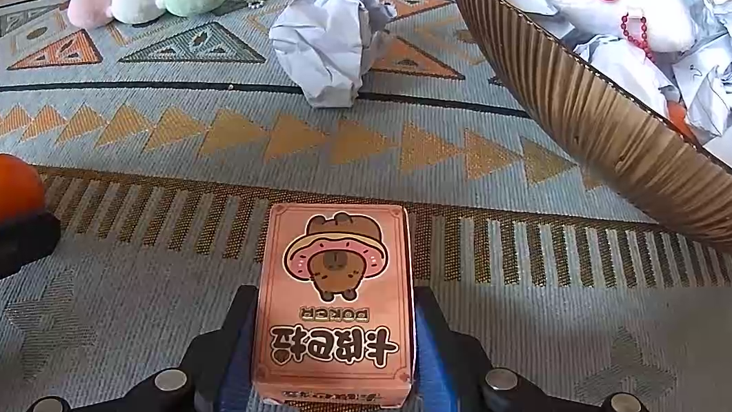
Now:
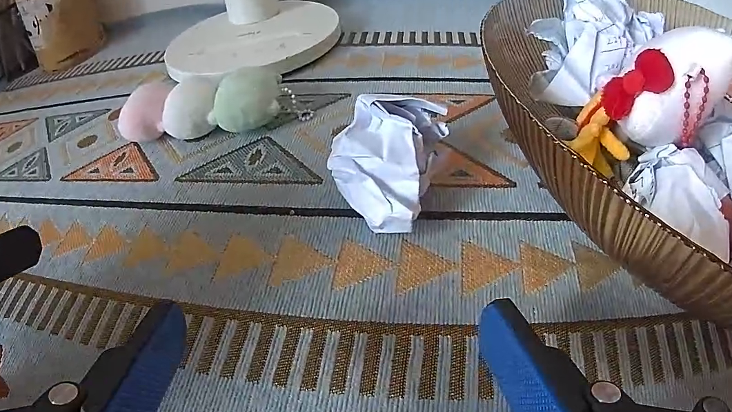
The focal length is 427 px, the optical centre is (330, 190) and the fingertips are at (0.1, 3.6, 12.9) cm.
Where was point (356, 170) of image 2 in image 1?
[298, 40]
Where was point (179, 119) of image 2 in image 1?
[128, 4]
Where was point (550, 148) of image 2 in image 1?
[496, 12]
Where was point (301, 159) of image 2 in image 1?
[245, 41]
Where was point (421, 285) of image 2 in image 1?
[357, 159]
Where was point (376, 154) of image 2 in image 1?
[319, 25]
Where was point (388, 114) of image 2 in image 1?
out of view
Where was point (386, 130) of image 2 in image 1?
[331, 5]
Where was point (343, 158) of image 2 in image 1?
[286, 28]
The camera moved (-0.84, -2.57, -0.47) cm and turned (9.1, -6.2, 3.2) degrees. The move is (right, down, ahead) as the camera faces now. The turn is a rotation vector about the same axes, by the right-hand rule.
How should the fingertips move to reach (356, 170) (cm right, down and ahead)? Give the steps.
In image 1: (298, 40)
Lens distortion: too large to triangulate
Estimated depth ≈ 18.0 cm
Right of the camera = (x - centre x) * depth / focal length = (356 - 330) * 18.0 / 427 = 1.1 cm
Down from the camera = (y - centre y) * depth / focal length = (170 - 190) * 18.0 / 427 = -0.8 cm
Offset = (right, down, depth) - fingertips = (1.1, -0.8, 18.0) - (0.1, 3.6, 12.9) = (1.0, -4.4, 5.1) cm
Between the fingers? no
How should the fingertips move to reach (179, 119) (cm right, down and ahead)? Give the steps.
In image 1: (128, 4)
Lens distortion: too large to triangulate
Estimated depth ≈ 25.0 cm
Right of the camera ≈ -9.3 cm
Down from the camera ≈ -4.4 cm
Offset = (right, down, depth) - fingertips = (-9.3, -4.4, 25.0) - (0.1, 3.6, 12.9) = (-9.4, -8.0, 12.1) cm
Between the fingers? no
